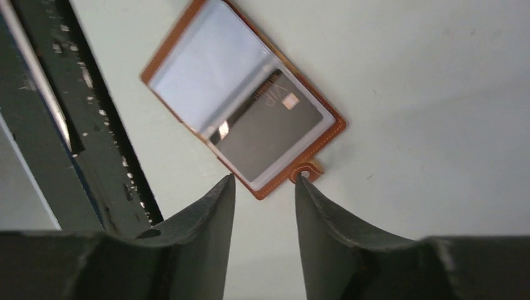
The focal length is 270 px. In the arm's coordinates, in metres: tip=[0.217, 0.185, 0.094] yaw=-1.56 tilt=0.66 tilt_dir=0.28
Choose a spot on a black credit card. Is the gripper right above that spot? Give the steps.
Black credit card: at (277, 115)
Where the gripper would land: (284, 146)
Gap right in the picture ~ -0.006 m
Gap up in the picture ~ 0.026 m
Picture right, in the arm's axes = (cos(yaw), sin(yaw)) = (cos(-1.56), sin(-1.56)) = (0.011, -1.000)
Picture up, in the arm's axes = (-sin(yaw), cos(yaw)) = (1.000, 0.011)
Move = gap right * picture right + gap up * picture up = -0.006 * (0.011, -1.000) + 0.026 * (1.000, 0.011) = (0.026, 0.006) m
Target = tip + move = (0.217, 0.185) + (0.026, 0.006) = (0.243, 0.191) m
Length of the move = sqrt(0.026**2 + 0.006**2) = 0.027 m
Lined up (within 0.02 m)? 0.027 >= 0.02, so no
